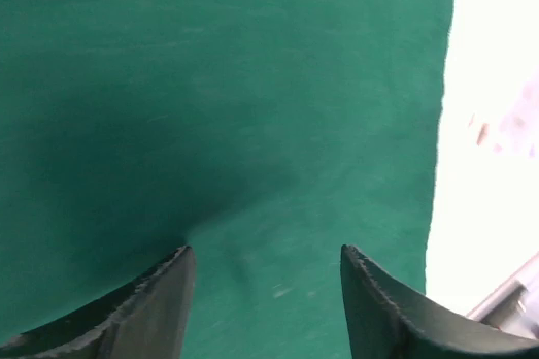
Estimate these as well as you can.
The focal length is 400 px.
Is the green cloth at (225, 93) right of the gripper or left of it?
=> Left
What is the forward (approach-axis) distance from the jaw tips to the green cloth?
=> 29 mm
